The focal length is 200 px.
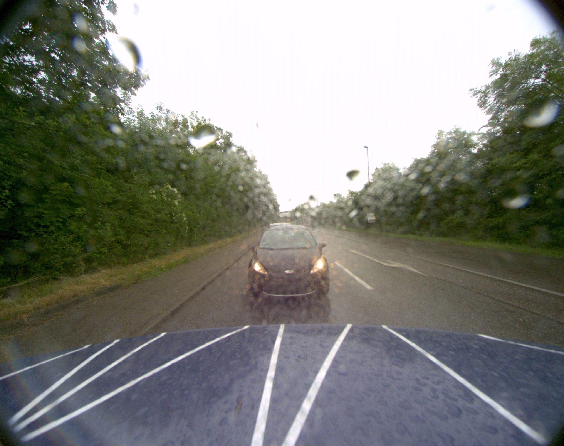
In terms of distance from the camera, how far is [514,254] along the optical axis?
8051 mm

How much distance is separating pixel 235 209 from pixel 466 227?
20.7m

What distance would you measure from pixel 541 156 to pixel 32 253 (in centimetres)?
1666

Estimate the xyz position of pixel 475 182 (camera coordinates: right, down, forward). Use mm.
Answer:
(10841, -2387, 11135)

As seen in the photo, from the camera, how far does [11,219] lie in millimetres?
4133

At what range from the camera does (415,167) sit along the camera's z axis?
19.1 metres

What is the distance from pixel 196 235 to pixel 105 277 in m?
6.11

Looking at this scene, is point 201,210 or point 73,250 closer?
point 73,250

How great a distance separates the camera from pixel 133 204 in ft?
24.3

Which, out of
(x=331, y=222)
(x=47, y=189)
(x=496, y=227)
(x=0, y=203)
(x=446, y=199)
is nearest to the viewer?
(x=0, y=203)

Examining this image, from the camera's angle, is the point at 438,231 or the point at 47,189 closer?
the point at 47,189

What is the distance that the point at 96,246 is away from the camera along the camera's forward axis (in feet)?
18.8

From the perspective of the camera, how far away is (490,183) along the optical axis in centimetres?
1143

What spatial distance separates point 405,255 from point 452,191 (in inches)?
346

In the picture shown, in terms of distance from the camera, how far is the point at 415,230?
16.9m

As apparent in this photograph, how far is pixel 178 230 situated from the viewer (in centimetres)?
971

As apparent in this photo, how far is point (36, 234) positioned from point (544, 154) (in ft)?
54.1

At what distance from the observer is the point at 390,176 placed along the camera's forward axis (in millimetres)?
18903

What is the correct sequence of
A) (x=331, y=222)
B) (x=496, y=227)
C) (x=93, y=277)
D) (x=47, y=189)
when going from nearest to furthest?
(x=47, y=189)
(x=93, y=277)
(x=496, y=227)
(x=331, y=222)

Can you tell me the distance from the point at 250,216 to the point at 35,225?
2501 centimetres

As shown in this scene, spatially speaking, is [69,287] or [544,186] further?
[544,186]

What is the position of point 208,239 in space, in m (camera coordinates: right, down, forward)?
(-5.37, 1.06, 14.38)

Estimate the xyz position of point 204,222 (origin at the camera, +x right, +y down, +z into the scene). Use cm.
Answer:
(-514, -18, 1298)
